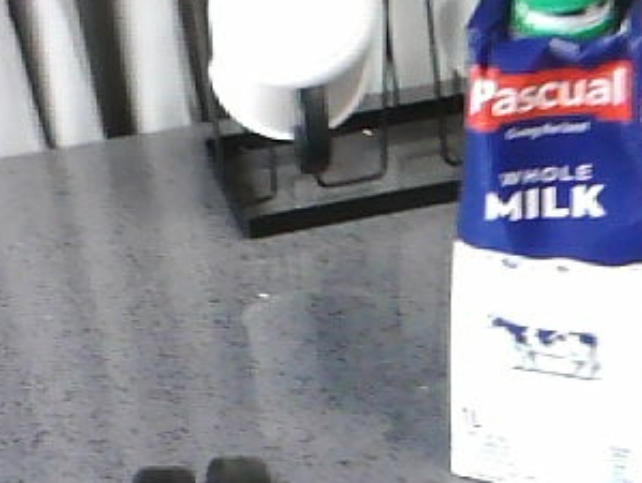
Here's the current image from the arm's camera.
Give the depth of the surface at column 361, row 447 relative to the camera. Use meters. approximately 0.449 m
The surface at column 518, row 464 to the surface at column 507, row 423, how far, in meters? approximately 0.019 m
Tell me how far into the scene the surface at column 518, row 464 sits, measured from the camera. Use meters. approximately 0.413 m
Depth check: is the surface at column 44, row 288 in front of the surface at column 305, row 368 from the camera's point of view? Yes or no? no
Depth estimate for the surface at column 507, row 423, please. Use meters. approximately 0.405 m
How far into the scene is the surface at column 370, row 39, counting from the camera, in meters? approximately 0.550 m
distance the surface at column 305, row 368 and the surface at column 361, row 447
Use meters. approximately 0.066 m
